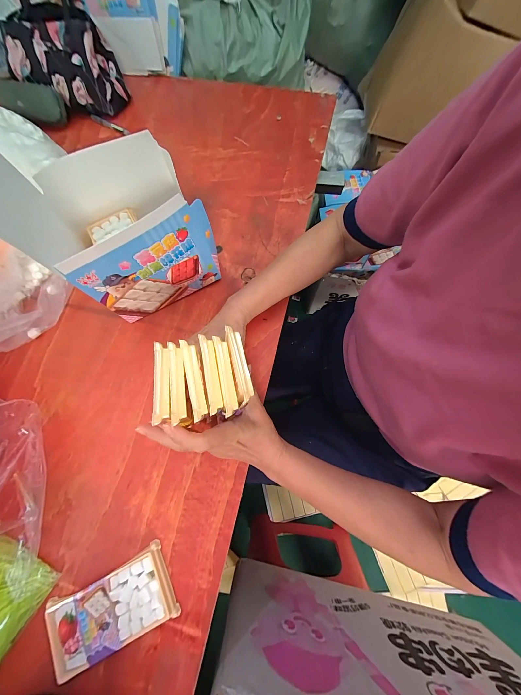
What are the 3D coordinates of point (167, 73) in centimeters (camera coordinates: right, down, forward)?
(-21.9, -64.7, 57.3)

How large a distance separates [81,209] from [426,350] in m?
0.480

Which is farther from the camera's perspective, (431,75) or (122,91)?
(431,75)

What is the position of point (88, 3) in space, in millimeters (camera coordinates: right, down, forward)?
(-350, -701, 495)

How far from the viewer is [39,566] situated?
0.958 feet

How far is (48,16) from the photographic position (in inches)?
17.75

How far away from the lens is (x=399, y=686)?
30.7 cm

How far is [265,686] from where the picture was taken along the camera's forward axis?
28.1 centimetres

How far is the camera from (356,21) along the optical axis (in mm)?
792

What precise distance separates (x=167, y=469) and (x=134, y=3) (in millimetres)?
874

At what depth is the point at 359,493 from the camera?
0.898 feet

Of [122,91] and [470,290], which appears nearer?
[470,290]

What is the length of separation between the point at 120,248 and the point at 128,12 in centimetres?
62.0

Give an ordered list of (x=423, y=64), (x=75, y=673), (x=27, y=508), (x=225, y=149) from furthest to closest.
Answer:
(x=423, y=64)
(x=225, y=149)
(x=27, y=508)
(x=75, y=673)

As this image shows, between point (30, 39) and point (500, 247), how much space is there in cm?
84.7

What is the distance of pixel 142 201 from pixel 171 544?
487mm

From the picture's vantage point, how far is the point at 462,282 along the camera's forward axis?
0.637ft

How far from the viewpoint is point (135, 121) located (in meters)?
0.531

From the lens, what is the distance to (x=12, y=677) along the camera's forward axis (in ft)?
0.854

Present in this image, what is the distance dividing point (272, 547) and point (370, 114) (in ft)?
4.507

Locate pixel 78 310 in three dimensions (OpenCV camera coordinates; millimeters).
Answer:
(-303, -61, 404)

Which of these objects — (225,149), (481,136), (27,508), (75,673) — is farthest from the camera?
(225,149)
